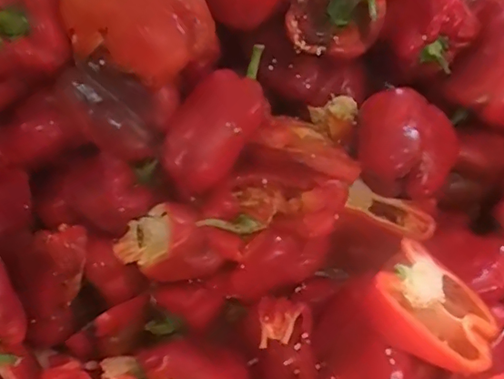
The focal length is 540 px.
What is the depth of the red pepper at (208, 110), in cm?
50.2
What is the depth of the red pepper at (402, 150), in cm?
50.9
